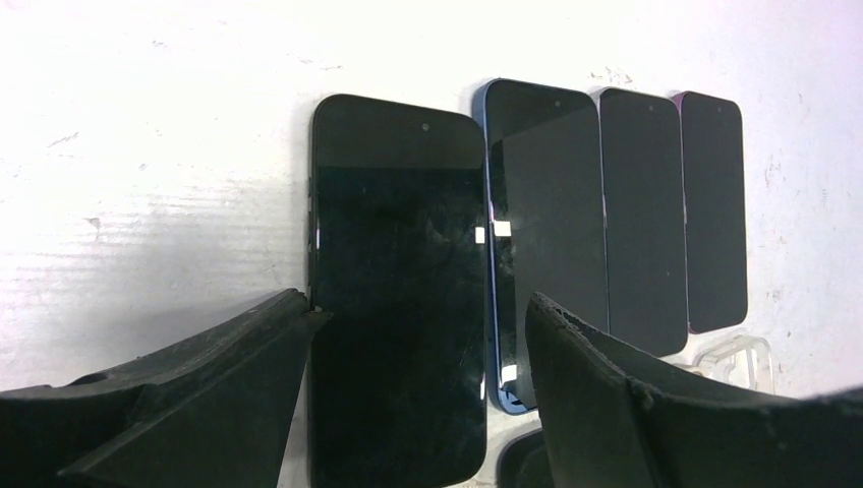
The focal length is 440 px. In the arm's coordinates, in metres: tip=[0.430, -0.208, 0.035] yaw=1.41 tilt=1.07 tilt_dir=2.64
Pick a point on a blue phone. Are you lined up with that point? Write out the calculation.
Blue phone: at (543, 234)
Spot straight below the gripper: (393, 298)
Offset right in the picture ≈ 0.074 m
Offset up in the picture ≈ 0.028 m
Picture right, in the arm's axes = (cos(yaw), sin(yaw)) = (cos(1.41), sin(1.41)) = (0.160, 0.987)
Picture up, in the arm's axes = (-sin(yaw), cos(yaw)) = (-0.987, 0.160)
Move = offset right × picture right + offset up × picture up = 0.074 × (0.160, 0.987) + 0.028 × (-0.987, 0.160) = (-0.016, 0.078) m
Goal = tip + move = (0.430, -0.208) + (-0.016, 0.078) = (0.414, -0.130) m
Length of the move = √((-0.016)² + 0.078²) = 0.080 m
Lined up (within 0.02 m)? 0.080 ≥ 0.02, so no
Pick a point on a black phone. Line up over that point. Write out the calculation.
Black phone: at (397, 254)
Spot straight below the gripper: (393, 298)
Offset right in the picture ≈ 0.001 m
Offset up in the picture ≈ 0.016 m
Picture right, in the arm's axes = (cos(yaw), sin(yaw)) = (cos(1.41), sin(1.41)) = (0.160, 0.987)
Picture up, in the arm's axes = (-sin(yaw), cos(yaw)) = (-0.987, 0.160)
Move = offset right × picture right + offset up × picture up = 0.001 × (0.160, 0.987) + 0.016 × (-0.987, 0.160) = (-0.016, 0.004) m
Goal = tip + move = (0.430, -0.208) + (-0.016, 0.004) = (0.414, -0.204) m
Length of the move = √((-0.016)² + 0.004²) = 0.016 m
Lined up already (within 0.02 m)? 0.016 < 0.02, so yes
